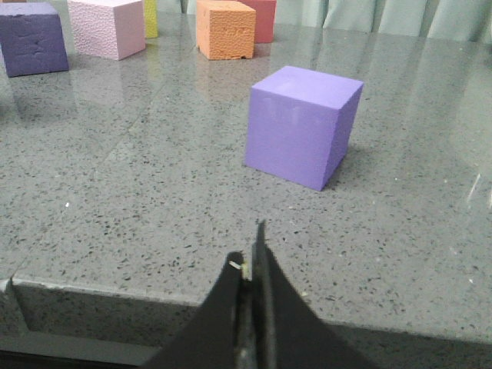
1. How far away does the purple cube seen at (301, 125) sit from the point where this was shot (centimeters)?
23.8
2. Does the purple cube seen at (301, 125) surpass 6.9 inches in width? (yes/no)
No
